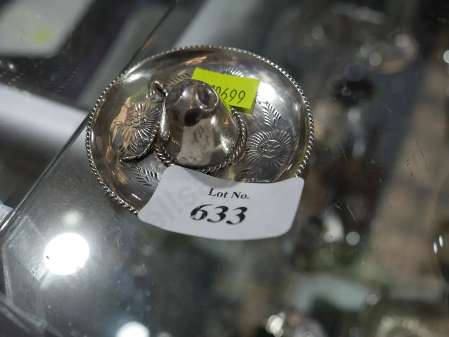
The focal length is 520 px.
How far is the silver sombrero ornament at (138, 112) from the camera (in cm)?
16.8
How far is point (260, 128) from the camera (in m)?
0.157
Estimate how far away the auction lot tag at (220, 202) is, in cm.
15.7
